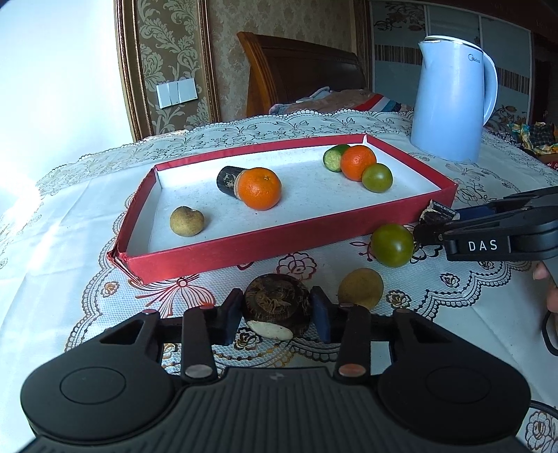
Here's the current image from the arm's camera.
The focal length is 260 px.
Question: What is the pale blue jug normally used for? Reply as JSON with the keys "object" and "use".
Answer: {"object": "pale blue jug", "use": "holding and pouring liquids"}

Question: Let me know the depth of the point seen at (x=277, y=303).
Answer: 0.14 m.

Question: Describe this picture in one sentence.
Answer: A black gripper holds a dark round object over a patterned cloth, with a red-rimmed tray of round fruit-like items and a pale blue jug behind it.

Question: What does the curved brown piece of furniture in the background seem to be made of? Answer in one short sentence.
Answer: It seems to be made of wood.

